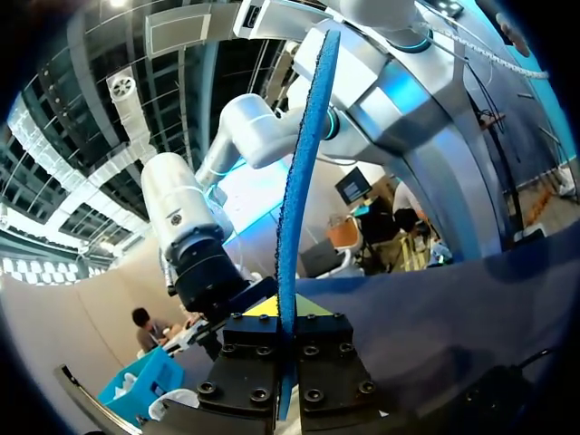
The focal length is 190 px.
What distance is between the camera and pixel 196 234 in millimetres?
219

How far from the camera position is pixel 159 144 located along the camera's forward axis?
3950 mm

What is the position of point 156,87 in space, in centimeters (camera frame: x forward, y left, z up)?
(246.0, 269.6, 274.2)

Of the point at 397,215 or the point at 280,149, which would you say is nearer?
the point at 280,149

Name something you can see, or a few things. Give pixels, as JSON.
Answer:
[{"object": "insole", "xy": [299, 181]}]

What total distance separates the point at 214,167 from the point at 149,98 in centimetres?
420.5

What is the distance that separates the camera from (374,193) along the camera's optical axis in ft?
8.27

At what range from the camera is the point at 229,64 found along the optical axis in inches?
117.30

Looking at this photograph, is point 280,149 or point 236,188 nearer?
point 280,149

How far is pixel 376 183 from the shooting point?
2.54 m

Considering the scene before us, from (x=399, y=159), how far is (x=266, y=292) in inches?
22.39

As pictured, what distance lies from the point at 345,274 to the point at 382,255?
36.13 inches

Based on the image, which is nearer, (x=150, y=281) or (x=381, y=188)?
(x=150, y=281)

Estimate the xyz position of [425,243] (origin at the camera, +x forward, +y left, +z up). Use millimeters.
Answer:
(1564, -1375, -215)

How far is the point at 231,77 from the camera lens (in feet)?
11.18

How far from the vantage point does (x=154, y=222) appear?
22.2cm

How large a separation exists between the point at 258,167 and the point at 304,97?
32.5 centimetres

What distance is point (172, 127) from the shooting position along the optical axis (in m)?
3.84
